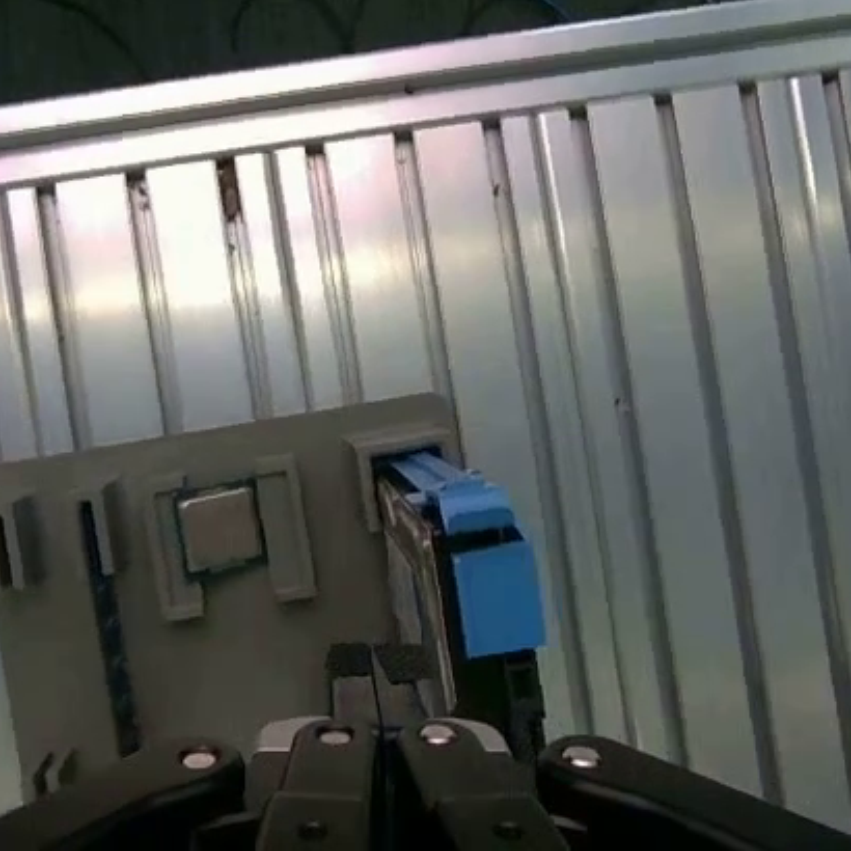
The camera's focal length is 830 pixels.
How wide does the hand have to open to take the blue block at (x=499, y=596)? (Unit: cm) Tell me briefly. Around 2.0 centimeters across.
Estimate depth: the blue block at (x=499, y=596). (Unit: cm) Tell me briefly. About 20.3 centimeters from the camera.
